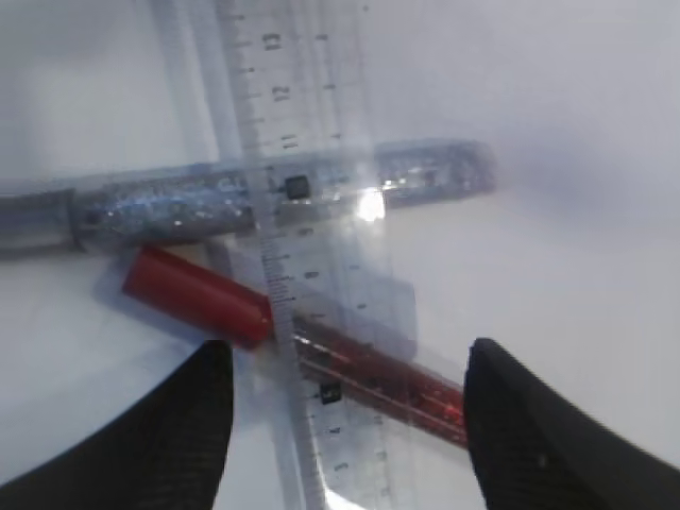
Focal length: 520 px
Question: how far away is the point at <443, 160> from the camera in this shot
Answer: 5.3 inches.

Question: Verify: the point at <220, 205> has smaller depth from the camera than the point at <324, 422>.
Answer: Yes.

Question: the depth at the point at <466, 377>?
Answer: 4.6 inches.

